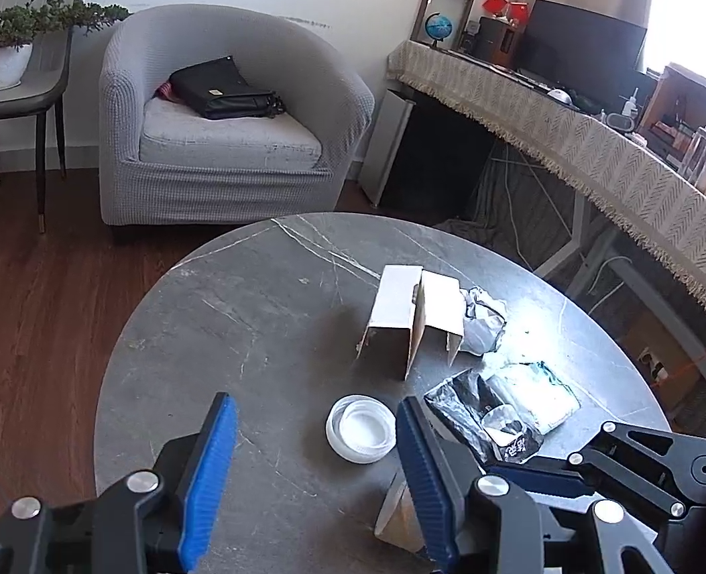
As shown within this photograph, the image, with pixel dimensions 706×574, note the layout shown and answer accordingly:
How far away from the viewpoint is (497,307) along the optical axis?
30.6 centimetres

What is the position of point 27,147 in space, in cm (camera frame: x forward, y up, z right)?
(115.2, 55.7, -123.6)

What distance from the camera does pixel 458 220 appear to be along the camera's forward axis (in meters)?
1.755

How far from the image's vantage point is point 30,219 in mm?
1006

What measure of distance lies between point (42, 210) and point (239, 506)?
1.201 m

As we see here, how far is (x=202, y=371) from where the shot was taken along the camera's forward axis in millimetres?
223

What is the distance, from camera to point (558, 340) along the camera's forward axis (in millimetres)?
362

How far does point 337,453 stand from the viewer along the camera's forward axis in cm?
20.7

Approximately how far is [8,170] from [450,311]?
173.9 centimetres

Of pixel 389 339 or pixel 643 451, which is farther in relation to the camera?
pixel 389 339

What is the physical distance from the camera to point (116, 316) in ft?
2.787

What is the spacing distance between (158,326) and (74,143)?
4.842 feet

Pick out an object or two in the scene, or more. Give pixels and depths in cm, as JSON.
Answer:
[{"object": "long cloth-covered desk", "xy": [621, 178], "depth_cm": 78.0}, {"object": "lid", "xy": [361, 430], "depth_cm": 21.3}, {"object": "potted plant", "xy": [4, 58], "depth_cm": 69.2}, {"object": "grey armchair", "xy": [225, 125], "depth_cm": 99.3}]

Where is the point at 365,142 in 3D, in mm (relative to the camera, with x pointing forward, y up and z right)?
(1714, 626, 63)

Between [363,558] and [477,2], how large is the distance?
1967 millimetres

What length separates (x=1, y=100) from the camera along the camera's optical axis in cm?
70.6

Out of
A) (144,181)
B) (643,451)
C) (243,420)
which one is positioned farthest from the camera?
(144,181)

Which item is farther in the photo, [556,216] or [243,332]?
[556,216]
